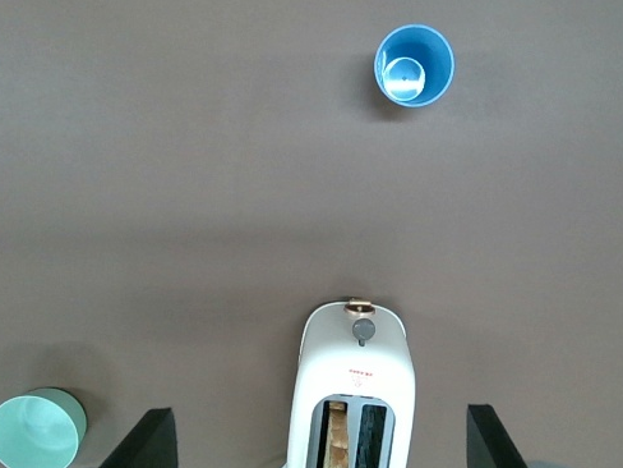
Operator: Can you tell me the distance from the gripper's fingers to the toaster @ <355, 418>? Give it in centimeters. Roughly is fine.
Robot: 38 cm.
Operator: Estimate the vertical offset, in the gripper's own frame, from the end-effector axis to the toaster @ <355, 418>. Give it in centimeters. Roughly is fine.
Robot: Down by 18 cm.
